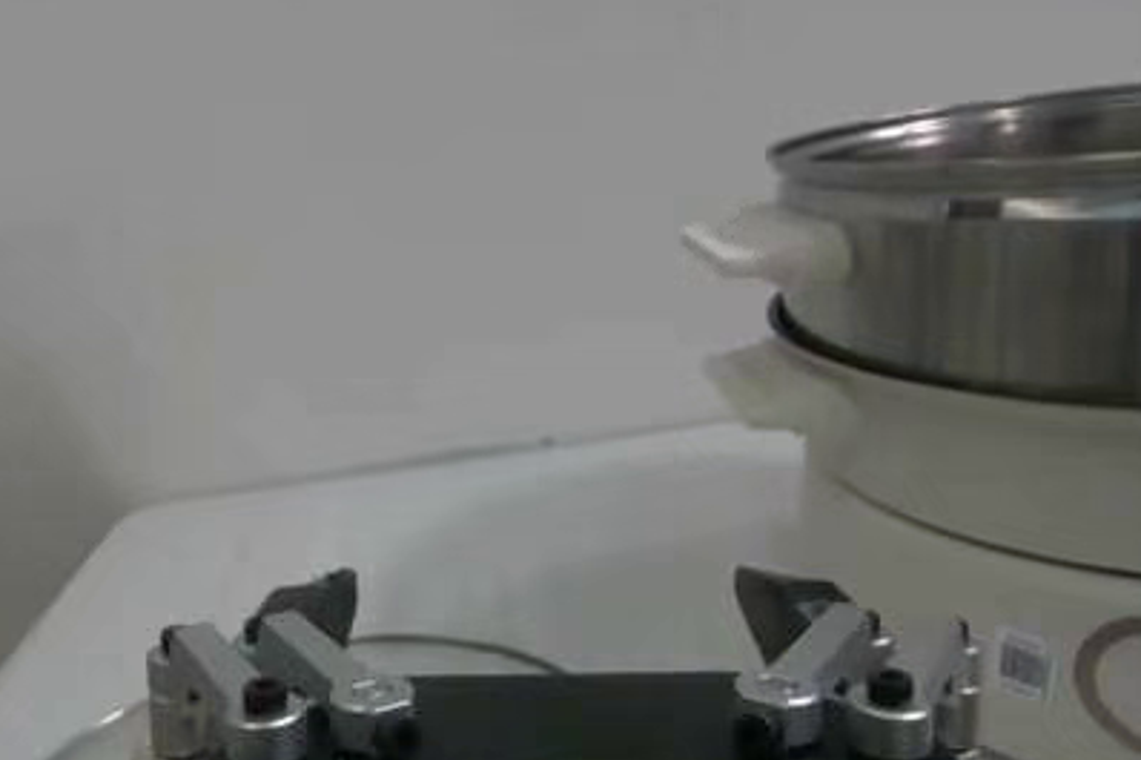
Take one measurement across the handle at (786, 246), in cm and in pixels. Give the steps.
True size ≈ 6.0 cm
Endpoints: (689, 246), (847, 246)
Size in pixels = 847 − 689 = 158 px
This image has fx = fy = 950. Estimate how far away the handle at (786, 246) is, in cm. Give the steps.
Depth = focal length × true size ÷ size in pixels = 950 × 6.0 ÷ 158 = 36.1 cm
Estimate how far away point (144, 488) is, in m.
0.71
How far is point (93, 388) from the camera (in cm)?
68.8
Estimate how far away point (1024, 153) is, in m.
0.47
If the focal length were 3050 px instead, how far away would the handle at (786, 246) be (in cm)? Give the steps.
Depth = focal length × true size ÷ size in pixels = 3050 × 6.0 ÷ 158 = 115.8 cm
